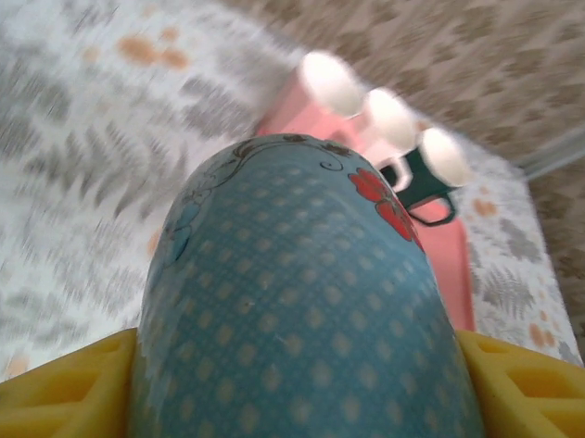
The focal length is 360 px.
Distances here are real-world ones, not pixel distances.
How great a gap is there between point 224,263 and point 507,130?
2.920 feet

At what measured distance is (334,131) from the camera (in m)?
0.38

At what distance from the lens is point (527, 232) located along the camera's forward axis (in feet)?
2.40

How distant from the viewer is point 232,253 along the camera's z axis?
0.07 meters

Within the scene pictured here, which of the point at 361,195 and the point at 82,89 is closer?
the point at 361,195

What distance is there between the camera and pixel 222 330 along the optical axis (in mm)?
61

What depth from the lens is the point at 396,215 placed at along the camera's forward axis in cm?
8.8

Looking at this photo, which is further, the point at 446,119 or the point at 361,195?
the point at 446,119

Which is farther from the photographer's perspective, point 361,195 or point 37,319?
point 37,319

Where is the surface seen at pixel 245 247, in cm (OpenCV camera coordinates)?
(-0.9, 0.6, 7.1)

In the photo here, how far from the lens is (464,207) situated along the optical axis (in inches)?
25.29

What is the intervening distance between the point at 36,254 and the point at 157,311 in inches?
10.69

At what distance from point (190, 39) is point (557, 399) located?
0.50m

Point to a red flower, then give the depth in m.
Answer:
(393, 218), 0.085 m

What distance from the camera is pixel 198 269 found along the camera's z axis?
0.07 m

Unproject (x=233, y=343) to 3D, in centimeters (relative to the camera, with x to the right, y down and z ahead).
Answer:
(-1.0, 2.0, 5.9)

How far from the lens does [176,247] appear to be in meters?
0.08

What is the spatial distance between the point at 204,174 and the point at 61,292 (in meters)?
0.25
